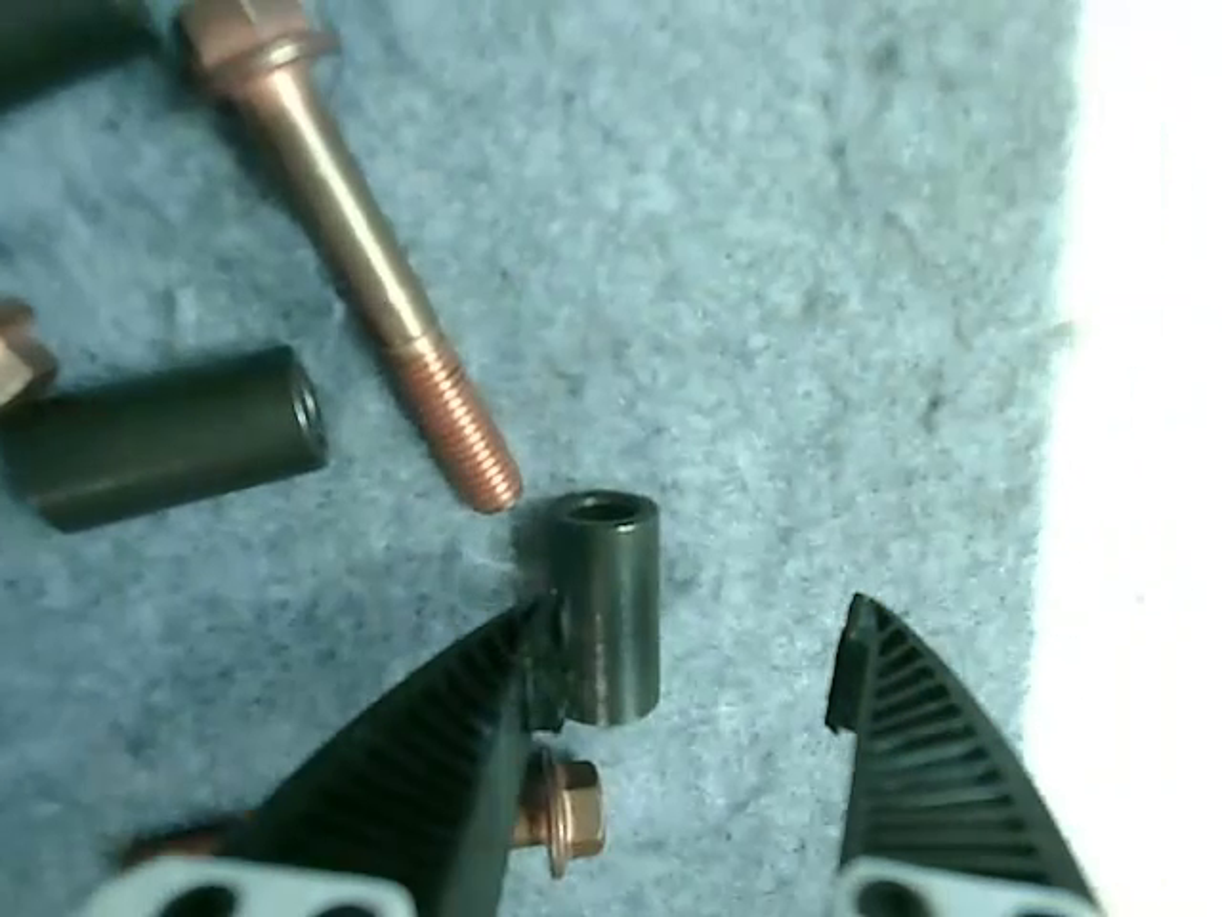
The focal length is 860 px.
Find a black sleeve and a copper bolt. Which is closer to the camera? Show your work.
Black sleeve: at (608, 608), depth: about 13.2 cm
Copper bolt: at (354, 230), depth: about 11.2 cm
Depths: 11.2 < 13.2
Closer: copper bolt
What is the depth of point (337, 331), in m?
0.124
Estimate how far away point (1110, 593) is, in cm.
18.5
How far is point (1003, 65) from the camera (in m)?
0.146
